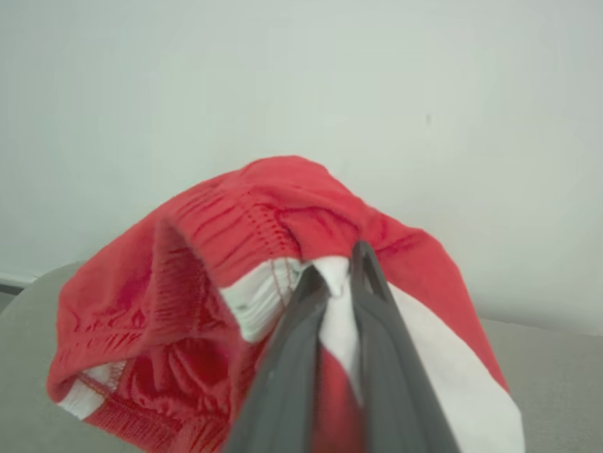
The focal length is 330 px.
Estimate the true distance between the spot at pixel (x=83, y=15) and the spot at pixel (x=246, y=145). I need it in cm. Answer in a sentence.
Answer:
The Euclidean distance from the spot at pixel (x=83, y=15) to the spot at pixel (x=246, y=145) measures 22.3 centimetres.
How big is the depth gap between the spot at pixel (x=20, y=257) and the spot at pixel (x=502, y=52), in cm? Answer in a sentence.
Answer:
Seen from the camera, the spot at pixel (x=20, y=257) lies further off than the spot at pixel (x=502, y=52) by about 18.9 centimetres.
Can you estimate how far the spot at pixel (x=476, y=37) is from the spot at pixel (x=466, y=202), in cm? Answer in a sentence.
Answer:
The spot at pixel (x=476, y=37) lies at a distance from the spot at pixel (x=466, y=202) of about 24.3 centimetres.
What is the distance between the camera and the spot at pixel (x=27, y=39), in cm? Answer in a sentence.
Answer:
Along the camera's viewing axis, the spot at pixel (x=27, y=39) is 39.7 centimetres out.
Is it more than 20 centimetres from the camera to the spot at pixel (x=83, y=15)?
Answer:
yes
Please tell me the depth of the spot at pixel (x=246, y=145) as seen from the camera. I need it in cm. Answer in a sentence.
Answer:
The spot at pixel (x=246, y=145) is at a depth of 47.0 centimetres.
